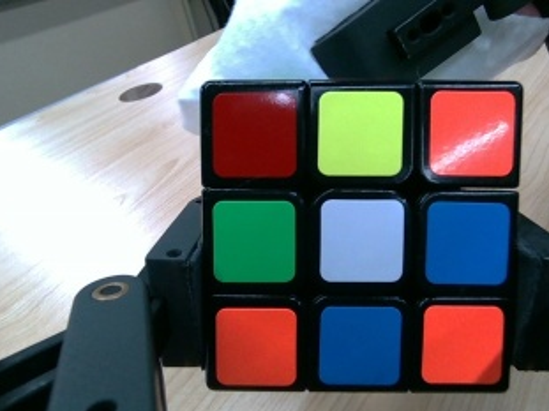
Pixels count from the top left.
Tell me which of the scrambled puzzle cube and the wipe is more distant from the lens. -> Measured from the camera, the farther of the scrambled puzzle cube and the wipe is the wipe.
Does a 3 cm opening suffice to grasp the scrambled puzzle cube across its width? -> No.
